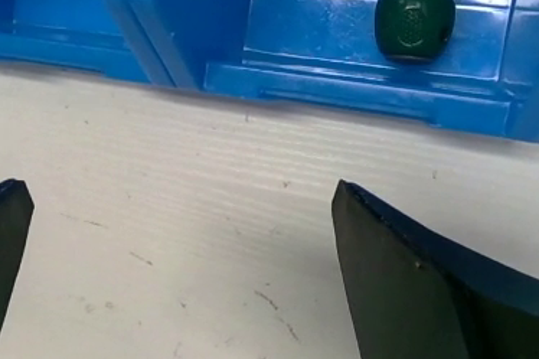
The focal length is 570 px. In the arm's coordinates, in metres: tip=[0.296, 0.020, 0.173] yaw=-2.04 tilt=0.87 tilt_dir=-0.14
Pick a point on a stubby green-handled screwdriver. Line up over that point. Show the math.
Stubby green-handled screwdriver: at (414, 15)
Where the gripper would land: (302, 141)
Gap right in the image ~ 0.055 m
Gap up in the image ~ 0.060 m
Image right, in the arm's axes = (cos(yaw), sin(yaw)) = (cos(-2.04), sin(-2.04)) = (-0.452, -0.892)
Image up, in the arm's axes = (-sin(yaw), cos(yaw)) = (0.892, -0.452)
Move = gap right * image right + gap up * image up = 0.055 * (-0.452, -0.892) + 0.060 * (0.892, -0.452) = (0.029, -0.076) m
Target = tip + move = (0.296, 0.020) + (0.029, -0.076) = (0.325, -0.056) m
Distance to move = sqrt(0.029**2 + (-0.076)**2) = 0.081 m
Already lined up (within 0.02 m)? 0.081 >= 0.02, so no
